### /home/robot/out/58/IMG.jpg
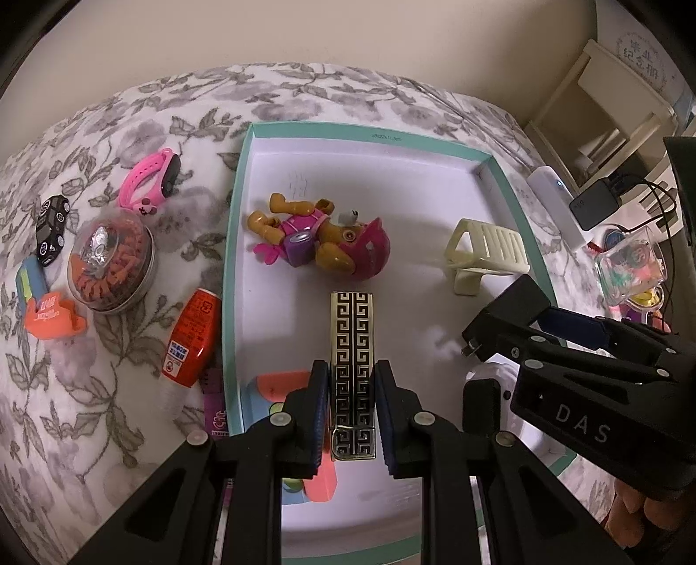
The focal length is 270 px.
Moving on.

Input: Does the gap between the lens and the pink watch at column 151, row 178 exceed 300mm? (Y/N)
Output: N.
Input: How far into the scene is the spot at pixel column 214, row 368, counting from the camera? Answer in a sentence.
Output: From where the picture was taken, the spot at pixel column 214, row 368 is about 129mm away.
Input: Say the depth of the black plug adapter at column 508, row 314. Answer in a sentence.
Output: Along the camera's viewing axis, the black plug adapter at column 508, row 314 is 136mm out.
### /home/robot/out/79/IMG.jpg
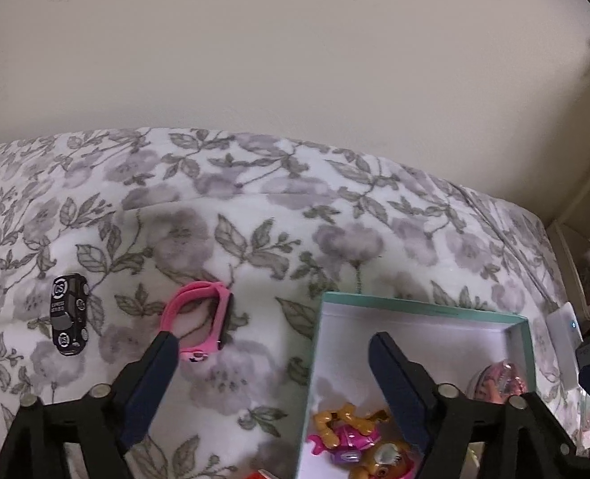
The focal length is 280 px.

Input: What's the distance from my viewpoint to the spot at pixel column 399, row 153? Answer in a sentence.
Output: The spot at pixel column 399, row 153 lies at roughly 366mm from the camera.
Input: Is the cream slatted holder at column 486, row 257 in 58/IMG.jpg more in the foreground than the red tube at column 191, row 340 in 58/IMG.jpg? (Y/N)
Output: N.
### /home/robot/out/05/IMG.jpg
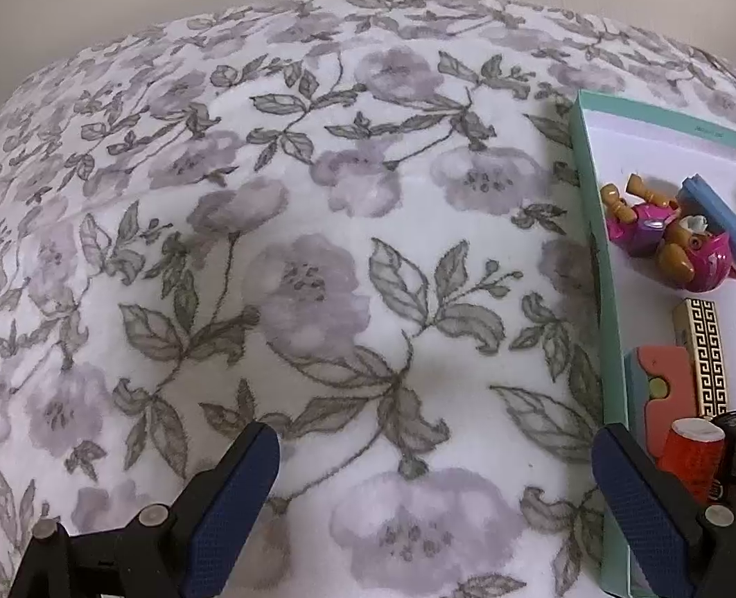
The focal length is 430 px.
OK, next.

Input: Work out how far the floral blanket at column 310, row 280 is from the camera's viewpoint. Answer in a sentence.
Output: In this image, the depth of the floral blanket at column 310, row 280 is roughly 224mm.
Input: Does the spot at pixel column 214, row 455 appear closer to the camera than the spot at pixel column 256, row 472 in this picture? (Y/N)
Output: N.
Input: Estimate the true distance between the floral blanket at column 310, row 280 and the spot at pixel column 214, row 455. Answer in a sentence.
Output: Taking depth into account, the floral blanket at column 310, row 280 and the spot at pixel column 214, row 455 are 102mm apart.
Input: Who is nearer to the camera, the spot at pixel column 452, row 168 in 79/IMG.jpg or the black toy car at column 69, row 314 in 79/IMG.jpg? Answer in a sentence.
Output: Comparing the spot at pixel column 452, row 168 in 79/IMG.jpg and the black toy car at column 69, row 314 in 79/IMG.jpg, the smaller distance from the camera belongs to the black toy car at column 69, row 314 in 79/IMG.jpg.
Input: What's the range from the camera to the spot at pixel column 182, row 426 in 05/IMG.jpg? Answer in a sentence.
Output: The camera is separated from the spot at pixel column 182, row 426 in 05/IMG.jpg by 194mm.
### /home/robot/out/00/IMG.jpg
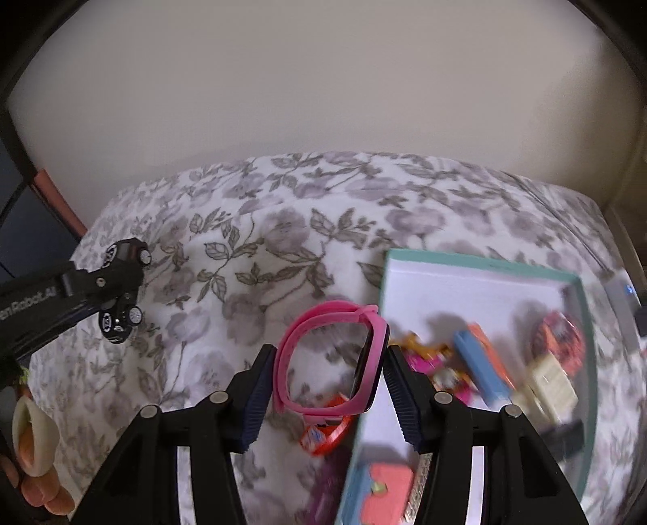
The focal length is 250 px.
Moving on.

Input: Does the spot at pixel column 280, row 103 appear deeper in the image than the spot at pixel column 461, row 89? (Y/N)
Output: Y.
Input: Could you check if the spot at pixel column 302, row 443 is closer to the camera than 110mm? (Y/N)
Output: N.
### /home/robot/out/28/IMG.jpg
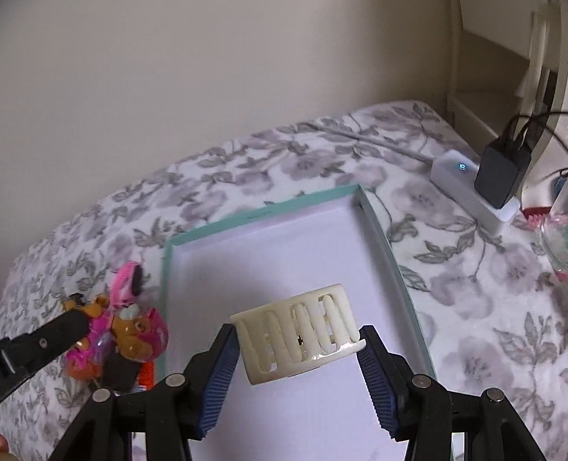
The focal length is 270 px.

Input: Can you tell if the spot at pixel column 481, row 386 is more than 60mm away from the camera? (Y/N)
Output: Y.
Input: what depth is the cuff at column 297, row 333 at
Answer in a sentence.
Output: The range from the camera to the cuff at column 297, row 333 is 99mm.
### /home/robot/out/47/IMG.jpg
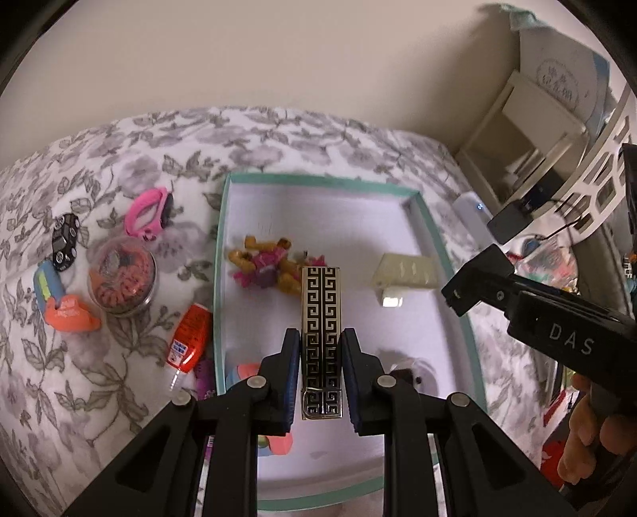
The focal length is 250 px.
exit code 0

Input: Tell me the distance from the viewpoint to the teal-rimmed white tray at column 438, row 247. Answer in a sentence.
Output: The camera sees the teal-rimmed white tray at column 438, row 247 at a depth of 257mm.
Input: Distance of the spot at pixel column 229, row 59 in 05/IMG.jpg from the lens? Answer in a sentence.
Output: The spot at pixel column 229, row 59 in 05/IMG.jpg has a depth from the camera of 357mm.
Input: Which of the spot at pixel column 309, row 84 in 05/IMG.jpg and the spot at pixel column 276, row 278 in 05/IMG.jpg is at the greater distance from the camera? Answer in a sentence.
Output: Of the spot at pixel column 309, row 84 in 05/IMG.jpg and the spot at pixel column 276, row 278 in 05/IMG.jpg, the more remote from the camera is the spot at pixel column 309, row 84 in 05/IMG.jpg.
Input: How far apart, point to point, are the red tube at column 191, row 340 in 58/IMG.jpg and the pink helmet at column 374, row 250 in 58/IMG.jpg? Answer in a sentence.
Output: The estimated distance from the pink helmet at column 374, row 250 in 58/IMG.jpg to the red tube at column 191, row 340 in 58/IMG.jpg is 109mm.
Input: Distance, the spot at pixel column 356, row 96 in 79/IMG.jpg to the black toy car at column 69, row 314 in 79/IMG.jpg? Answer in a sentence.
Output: The direct distance between the spot at pixel column 356, row 96 in 79/IMG.jpg and the black toy car at column 69, row 314 in 79/IMG.jpg works out to 390mm.
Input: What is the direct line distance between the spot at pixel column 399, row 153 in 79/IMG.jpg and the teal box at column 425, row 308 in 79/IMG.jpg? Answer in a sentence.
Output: The segment joining the spot at pixel column 399, row 153 in 79/IMG.jpg and the teal box at column 425, row 308 in 79/IMG.jpg has a length of 247mm.
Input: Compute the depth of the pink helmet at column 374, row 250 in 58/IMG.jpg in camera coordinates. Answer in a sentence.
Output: The range from the camera to the pink helmet at column 374, row 250 in 58/IMG.jpg is 143mm.
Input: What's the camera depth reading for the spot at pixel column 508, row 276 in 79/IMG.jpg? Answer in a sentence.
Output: The camera sees the spot at pixel column 508, row 276 in 79/IMG.jpg at a depth of 269mm.
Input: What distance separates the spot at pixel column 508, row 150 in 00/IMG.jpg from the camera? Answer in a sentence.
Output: The distance between the lens and the spot at pixel column 508, row 150 in 00/IMG.jpg is 293mm.
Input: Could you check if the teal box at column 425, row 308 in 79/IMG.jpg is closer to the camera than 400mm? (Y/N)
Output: Y.
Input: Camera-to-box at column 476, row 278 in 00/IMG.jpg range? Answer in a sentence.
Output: Looking through the camera, the box at column 476, row 278 in 00/IMG.jpg is about 221mm away.
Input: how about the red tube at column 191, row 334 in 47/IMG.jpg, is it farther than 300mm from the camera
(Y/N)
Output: N.
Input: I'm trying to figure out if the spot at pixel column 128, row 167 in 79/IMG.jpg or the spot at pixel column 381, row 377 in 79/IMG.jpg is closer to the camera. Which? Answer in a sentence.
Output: Between the spot at pixel column 128, row 167 in 79/IMG.jpg and the spot at pixel column 381, row 377 in 79/IMG.jpg, the one more in the foreground is the spot at pixel column 381, row 377 in 79/IMG.jpg.
